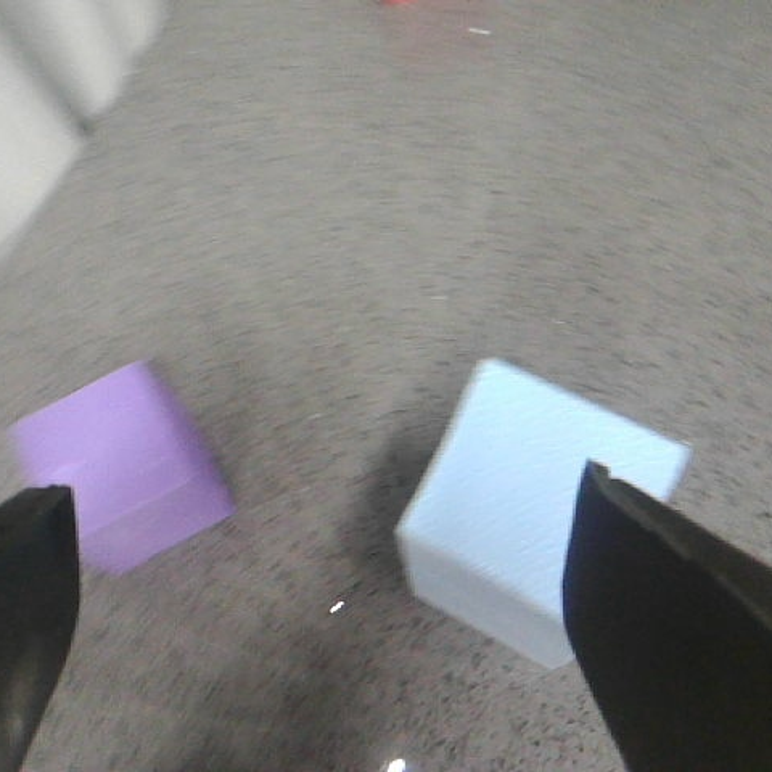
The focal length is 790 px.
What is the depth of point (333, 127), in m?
0.436
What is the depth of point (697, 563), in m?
0.080
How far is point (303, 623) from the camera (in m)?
0.327
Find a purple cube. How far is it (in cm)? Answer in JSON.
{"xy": [119, 441], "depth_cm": 30.9}
